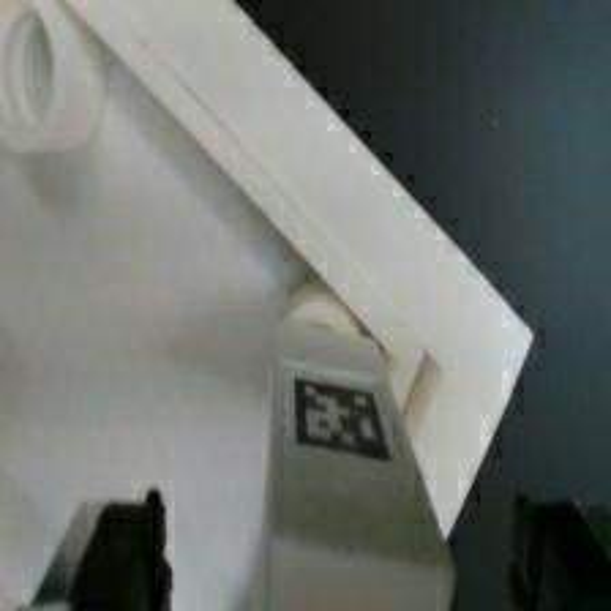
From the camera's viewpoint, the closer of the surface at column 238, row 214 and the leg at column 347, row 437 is the leg at column 347, row 437.
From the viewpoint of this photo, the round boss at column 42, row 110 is 5.7 in away.
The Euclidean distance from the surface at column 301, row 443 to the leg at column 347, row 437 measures 0.4 in.
